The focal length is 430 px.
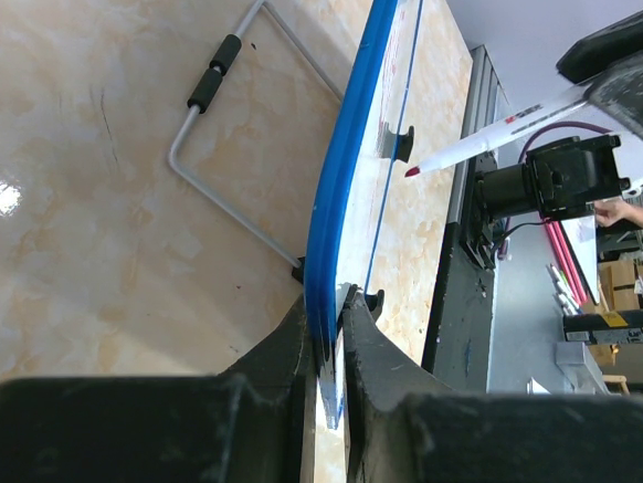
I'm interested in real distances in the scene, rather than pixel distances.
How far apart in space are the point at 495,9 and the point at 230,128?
1.936ft

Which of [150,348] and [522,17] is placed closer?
[150,348]

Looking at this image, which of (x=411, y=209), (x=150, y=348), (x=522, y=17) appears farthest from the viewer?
(x=522, y=17)

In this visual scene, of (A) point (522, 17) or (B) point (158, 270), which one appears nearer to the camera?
(B) point (158, 270)

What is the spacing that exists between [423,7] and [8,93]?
502 mm

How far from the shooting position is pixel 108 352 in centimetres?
17.7

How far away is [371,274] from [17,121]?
9.70 inches

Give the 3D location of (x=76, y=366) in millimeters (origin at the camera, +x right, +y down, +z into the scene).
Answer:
(-95, 49, 167)

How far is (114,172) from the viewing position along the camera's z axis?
19.2cm

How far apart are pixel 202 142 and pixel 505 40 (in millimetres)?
641

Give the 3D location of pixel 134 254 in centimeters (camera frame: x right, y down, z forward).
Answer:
(-8.4, 0.6, 19.3)

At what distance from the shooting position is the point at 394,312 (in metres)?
0.36

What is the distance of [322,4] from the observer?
350 millimetres

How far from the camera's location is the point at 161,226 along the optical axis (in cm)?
20.6

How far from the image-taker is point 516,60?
27.93 inches

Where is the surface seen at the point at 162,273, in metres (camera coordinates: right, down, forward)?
(-0.074, 0.015, 0.202)

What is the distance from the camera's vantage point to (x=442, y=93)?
537 mm

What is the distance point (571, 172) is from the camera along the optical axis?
45.1cm

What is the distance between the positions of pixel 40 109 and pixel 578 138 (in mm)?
489

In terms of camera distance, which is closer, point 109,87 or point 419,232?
point 109,87

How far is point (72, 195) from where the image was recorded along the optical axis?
17.7 cm

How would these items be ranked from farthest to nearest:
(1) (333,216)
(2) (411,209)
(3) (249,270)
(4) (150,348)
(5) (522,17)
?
1. (5) (522,17)
2. (2) (411,209)
3. (3) (249,270)
4. (4) (150,348)
5. (1) (333,216)

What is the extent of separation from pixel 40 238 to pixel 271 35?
7.96 inches
